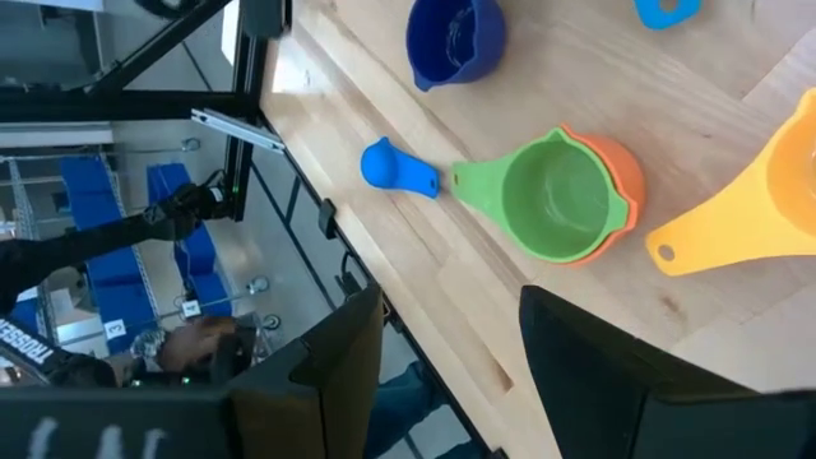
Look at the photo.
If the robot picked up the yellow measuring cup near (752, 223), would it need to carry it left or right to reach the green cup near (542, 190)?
Left.
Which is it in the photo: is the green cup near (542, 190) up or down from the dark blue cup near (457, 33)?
Down.
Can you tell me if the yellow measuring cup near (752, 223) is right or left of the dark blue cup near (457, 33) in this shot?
Right.
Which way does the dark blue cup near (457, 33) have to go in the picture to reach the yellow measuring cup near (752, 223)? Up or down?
Down.
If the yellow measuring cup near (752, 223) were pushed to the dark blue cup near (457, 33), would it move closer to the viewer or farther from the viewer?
Farther.
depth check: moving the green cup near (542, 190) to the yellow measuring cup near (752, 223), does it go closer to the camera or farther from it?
Closer.
